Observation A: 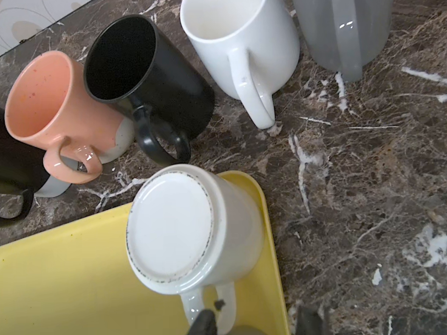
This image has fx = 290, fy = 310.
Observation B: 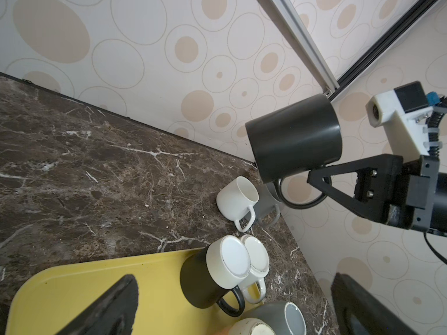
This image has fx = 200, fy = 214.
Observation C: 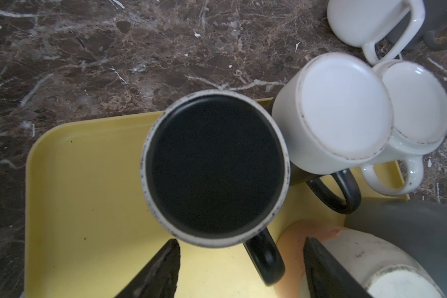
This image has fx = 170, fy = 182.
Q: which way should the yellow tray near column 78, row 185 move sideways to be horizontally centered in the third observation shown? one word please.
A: Right.
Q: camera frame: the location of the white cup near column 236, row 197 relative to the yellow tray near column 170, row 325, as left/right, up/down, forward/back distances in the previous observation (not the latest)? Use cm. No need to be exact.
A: Right 10 cm, then up 16 cm, then forward 21 cm.
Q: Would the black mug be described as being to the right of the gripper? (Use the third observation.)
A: Nope.
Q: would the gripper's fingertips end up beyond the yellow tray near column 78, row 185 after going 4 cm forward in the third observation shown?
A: Nope.
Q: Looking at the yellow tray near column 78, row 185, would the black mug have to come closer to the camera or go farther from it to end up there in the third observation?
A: Farther.
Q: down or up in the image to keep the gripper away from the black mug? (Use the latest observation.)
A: Down.
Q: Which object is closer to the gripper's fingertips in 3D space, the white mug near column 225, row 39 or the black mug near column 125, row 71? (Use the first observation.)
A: The white mug.
